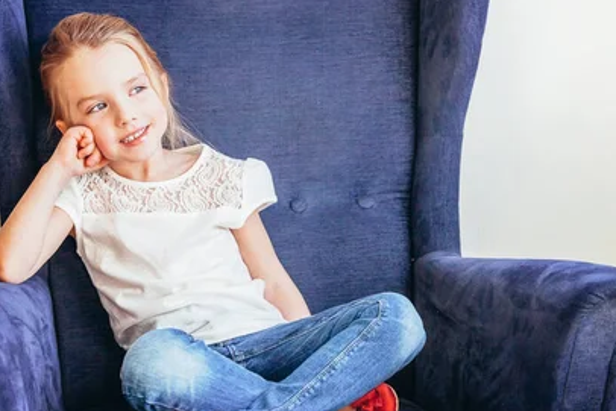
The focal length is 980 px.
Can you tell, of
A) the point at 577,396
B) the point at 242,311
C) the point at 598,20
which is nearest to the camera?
the point at 577,396

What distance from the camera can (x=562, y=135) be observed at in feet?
6.62

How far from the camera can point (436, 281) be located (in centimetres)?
165

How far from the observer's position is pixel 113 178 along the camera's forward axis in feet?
5.31

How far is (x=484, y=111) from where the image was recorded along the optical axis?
2.01 metres

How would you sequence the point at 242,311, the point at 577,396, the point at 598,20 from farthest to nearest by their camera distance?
the point at 598,20, the point at 242,311, the point at 577,396

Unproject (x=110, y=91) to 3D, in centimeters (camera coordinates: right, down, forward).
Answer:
(-32, -18, 155)

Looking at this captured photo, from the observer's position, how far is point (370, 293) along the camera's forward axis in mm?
1741

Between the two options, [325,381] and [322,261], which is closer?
[325,381]

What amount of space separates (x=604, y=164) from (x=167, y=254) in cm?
96

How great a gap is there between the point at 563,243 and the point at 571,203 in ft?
0.28

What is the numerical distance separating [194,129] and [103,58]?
24 cm

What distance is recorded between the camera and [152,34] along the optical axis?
172cm

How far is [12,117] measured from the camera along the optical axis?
1.61 m

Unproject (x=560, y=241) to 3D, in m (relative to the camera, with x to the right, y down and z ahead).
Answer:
(0.53, 0.08, 2.07)

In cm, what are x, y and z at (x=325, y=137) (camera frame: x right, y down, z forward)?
(3, -12, 175)

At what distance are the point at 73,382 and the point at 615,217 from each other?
1146 millimetres

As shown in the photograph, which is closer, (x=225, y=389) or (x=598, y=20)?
(x=225, y=389)

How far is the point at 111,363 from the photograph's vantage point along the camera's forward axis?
65.5 inches

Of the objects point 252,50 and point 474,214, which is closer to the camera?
point 252,50

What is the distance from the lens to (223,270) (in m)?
1.62

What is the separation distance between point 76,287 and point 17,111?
0.31 meters

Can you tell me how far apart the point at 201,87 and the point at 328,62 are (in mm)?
234
